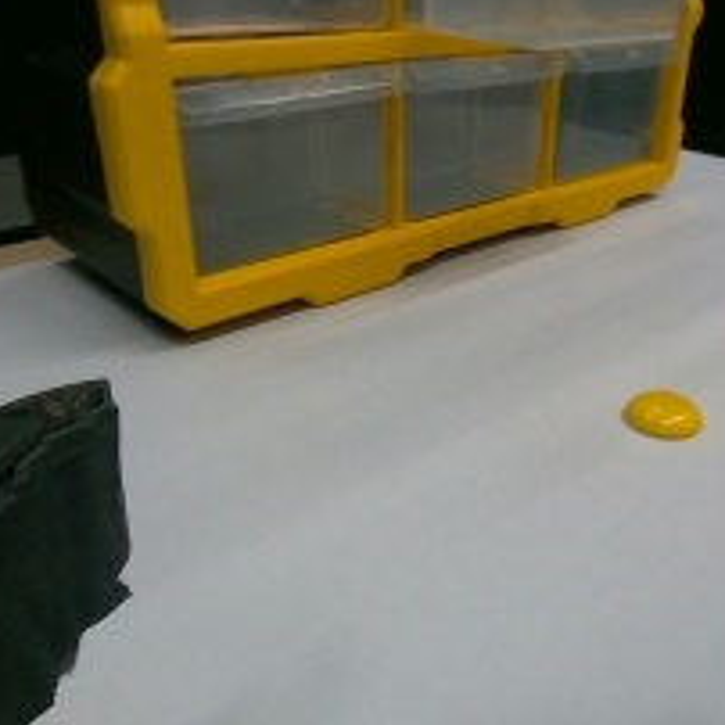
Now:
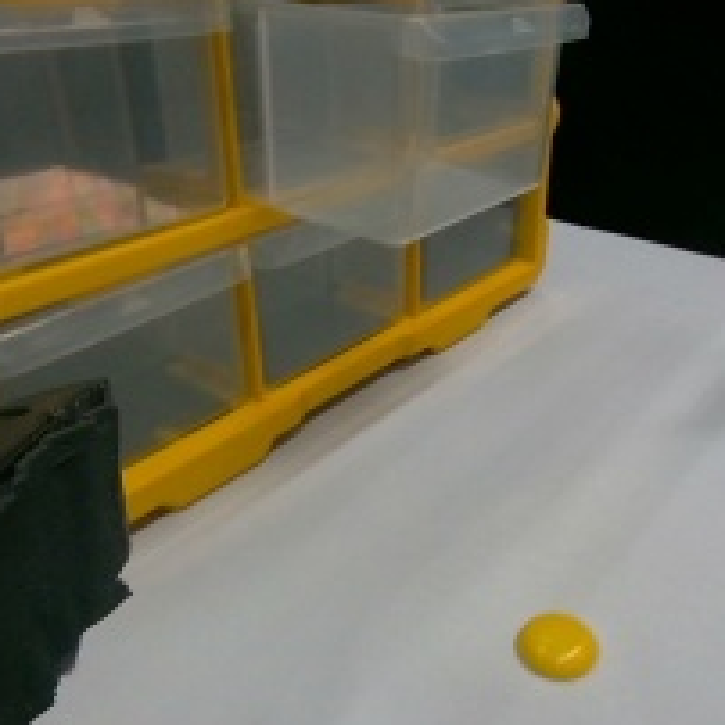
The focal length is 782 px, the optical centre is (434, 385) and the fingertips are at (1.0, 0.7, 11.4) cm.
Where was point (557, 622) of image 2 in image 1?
[667, 397]
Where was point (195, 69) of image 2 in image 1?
out of view
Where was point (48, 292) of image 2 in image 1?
[237, 62]
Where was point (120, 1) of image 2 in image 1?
out of view
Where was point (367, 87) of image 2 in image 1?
out of view
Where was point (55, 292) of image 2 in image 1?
[243, 64]
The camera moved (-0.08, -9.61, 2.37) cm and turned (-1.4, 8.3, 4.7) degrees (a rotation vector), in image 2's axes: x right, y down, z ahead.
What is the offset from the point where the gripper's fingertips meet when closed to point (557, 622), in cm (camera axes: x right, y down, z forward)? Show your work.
Same point in image 1: (667, 397)
Lens distortion: small
Corrected for the turn = (667, 397) rotated by (1.4, -8.3, -4.7) degrees = (548, 364)
Parallax in y = 364 − 622 = -258 px
Pixels from centre = 364 − 385 = -21 px
Depth = (focal length × move down − pixels from centre × move ahead) ÷ parallax = (782 × (-9.61) − (-21) × 2.37) ÷ (-258) = (-7515.02 − (-49.77)) ÷ (-258) = -7465.25 ÷ (-258) = 28.9 cm
Right of the camera = (x − centre x) × depth ÷ focal length = (557 − 434) × 28.9 ÷ 782 = 4.5 cm
Down from the camera = (y − centre y) × depth ÷ focal length = (622 − 385) × 28.9 ÷ 782 = 8.8 cm
From the fingertips = (right, down, depth) − fingertips = (4.5, 8.8, 28.9) − (1.0, 0.7, 11.4) = (3.5, 8.1, 17.5) cm
Is that point where the fingertips would close? no
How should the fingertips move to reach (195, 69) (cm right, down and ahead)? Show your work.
Same point in image 1: out of view, so can't triangulate
Depth by eye ≈ 29.2 cm
Right of the camera = (x − centre x) × depth ÷ focal length = (195 − 434) × 29.2 ÷ 782 = -8.9 cm
Down from the camera = (y − centre y) × depth ÷ focal length = (69 − 385) × 29.2 ÷ 782 = -11.8 cm
From the fingertips = (right, down, depth) − fingertips = (-8.9, -11.8, 29.2) − (1.0, 0.7, 11.4) = (-9.9, -12.5, 17.8) cm
Is that point where the fingertips would close? no
